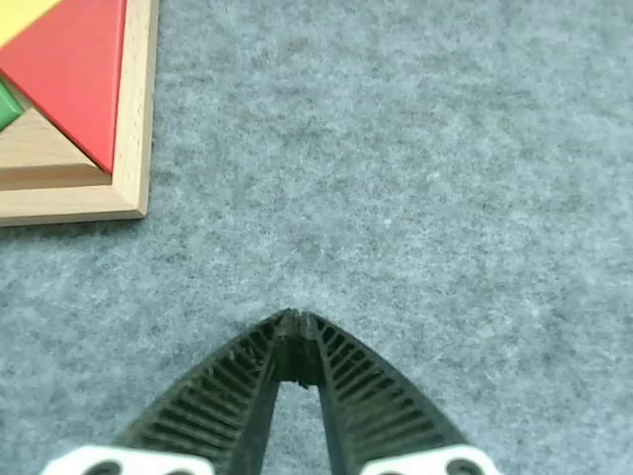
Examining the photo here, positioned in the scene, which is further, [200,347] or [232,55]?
[232,55]

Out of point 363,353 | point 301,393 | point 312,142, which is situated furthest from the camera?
point 312,142

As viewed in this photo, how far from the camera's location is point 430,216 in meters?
0.159

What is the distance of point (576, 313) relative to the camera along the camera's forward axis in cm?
14.9

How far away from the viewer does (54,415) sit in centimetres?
13.9

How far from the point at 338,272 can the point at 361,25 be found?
0.338ft

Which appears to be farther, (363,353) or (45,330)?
(45,330)

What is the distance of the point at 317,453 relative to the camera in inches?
5.42

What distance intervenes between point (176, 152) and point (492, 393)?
137mm

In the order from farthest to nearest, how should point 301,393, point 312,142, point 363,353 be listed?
point 312,142
point 301,393
point 363,353

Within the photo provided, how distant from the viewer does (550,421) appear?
14.1 cm

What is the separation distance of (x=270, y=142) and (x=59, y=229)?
0.263 feet

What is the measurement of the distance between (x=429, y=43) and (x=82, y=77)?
5.23 inches

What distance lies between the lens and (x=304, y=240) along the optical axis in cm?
15.6

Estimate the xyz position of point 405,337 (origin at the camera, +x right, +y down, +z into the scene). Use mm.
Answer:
(25, 33, 147)

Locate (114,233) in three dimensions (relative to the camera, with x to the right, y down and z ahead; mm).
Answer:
(-75, -2, 157)

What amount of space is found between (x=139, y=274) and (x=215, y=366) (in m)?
0.066

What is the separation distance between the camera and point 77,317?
0.486 feet

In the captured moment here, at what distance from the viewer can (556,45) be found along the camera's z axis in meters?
0.181

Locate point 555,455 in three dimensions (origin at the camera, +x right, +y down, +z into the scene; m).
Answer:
(0.070, 0.067, 0.138)

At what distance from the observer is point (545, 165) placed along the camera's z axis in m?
0.165

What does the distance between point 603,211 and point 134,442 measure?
16.2 cm
